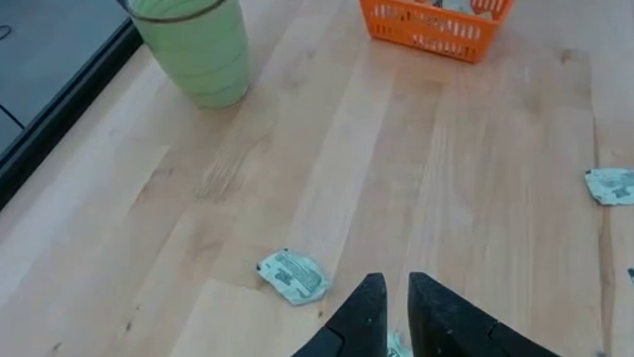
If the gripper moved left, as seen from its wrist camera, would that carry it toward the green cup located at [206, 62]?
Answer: yes
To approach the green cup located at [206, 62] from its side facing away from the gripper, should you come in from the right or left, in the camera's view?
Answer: left
